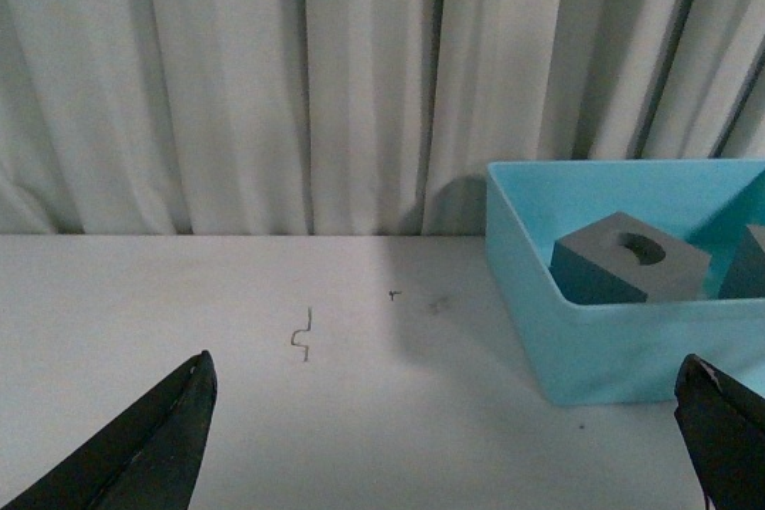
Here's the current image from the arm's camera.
Q1. Given the gripper's current pointing direction, how far ahead of the fingertips is the box at (653, 347), in mm?
A1. Around 224 millimeters to go.

Q2. What lateral offset separates the box at (653, 347) from the gripper's fingertips, in mm?
A2. 179 millimeters right, more or less.

